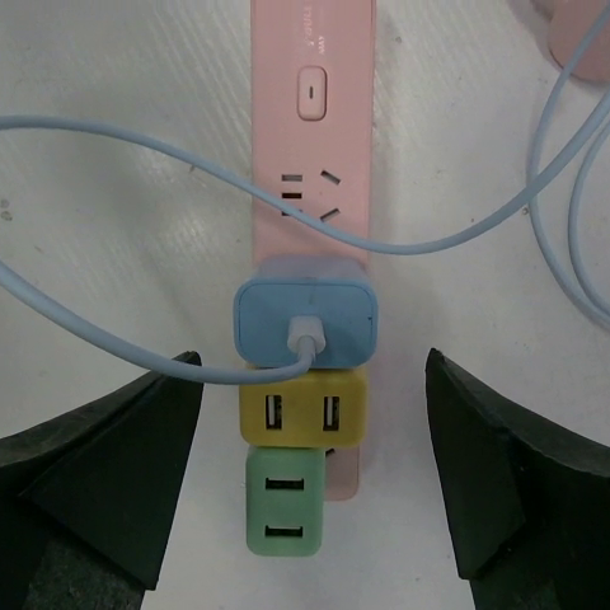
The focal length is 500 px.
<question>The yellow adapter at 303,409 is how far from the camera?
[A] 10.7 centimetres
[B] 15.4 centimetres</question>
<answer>B</answer>
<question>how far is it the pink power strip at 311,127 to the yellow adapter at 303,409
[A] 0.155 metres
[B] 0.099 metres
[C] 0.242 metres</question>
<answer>B</answer>
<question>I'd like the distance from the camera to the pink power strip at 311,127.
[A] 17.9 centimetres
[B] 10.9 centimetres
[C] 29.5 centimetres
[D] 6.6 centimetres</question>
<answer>A</answer>
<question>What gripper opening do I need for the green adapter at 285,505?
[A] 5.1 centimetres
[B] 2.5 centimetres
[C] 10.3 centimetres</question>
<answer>B</answer>
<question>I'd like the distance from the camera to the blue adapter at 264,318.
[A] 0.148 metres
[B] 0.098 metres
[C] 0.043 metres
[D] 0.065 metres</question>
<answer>A</answer>
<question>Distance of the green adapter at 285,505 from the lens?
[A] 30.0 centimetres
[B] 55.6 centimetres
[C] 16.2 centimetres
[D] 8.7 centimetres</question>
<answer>C</answer>
